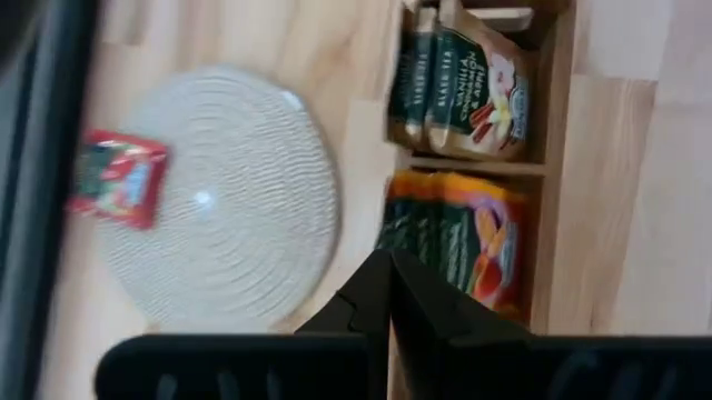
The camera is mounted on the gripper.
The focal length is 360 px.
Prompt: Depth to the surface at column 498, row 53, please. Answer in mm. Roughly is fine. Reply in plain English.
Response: 174 millimeters or so.

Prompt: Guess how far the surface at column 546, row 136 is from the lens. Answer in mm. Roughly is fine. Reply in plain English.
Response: Around 167 millimeters.

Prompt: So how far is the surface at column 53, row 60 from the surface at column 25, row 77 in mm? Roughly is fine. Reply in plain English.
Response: About 25 millimeters, straight-line.

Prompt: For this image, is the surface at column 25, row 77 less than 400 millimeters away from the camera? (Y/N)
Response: Y.

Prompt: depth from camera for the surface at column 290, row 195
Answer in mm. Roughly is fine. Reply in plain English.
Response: About 241 millimeters.

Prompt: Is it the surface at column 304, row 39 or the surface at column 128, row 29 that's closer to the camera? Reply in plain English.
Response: That would be the surface at column 304, row 39.

